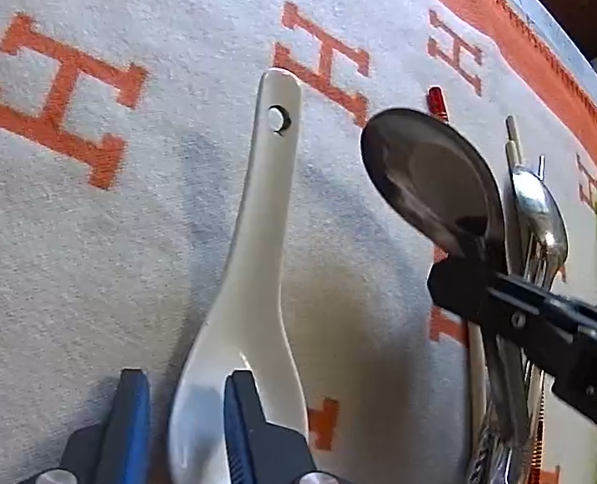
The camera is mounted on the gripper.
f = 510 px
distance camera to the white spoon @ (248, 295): 5.5in
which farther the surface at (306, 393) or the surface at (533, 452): the surface at (533, 452)
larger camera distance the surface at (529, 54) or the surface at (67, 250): the surface at (529, 54)
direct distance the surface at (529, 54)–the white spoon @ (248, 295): 13.3in
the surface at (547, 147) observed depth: 12.5in
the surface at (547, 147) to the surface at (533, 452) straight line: 7.9in
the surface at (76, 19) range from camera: 5.5in
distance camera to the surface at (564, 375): 4.8in
